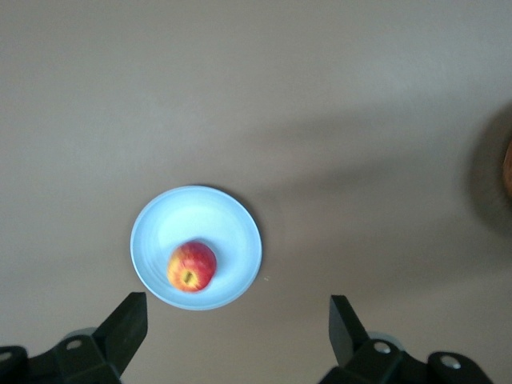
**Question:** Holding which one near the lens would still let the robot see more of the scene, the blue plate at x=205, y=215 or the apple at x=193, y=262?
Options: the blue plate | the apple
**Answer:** the apple

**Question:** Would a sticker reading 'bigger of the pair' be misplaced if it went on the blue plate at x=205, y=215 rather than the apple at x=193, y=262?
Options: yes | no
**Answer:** no

